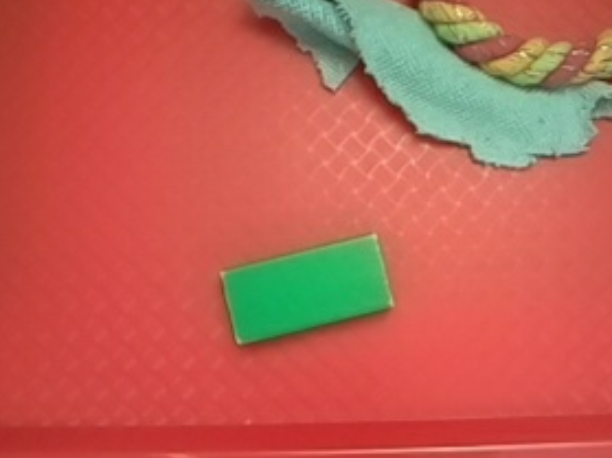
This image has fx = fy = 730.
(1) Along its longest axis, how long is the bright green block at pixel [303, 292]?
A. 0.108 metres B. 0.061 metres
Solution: B
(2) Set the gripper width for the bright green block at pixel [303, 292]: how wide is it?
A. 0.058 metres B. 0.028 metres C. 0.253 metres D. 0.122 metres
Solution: B
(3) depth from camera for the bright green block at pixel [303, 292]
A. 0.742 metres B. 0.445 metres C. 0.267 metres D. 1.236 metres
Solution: C
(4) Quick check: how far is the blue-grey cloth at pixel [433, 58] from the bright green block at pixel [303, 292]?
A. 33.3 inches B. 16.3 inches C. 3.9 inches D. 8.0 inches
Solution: C
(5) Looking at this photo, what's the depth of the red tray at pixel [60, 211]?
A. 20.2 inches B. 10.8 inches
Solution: B
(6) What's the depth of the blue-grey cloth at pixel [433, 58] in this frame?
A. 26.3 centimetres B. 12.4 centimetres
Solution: A
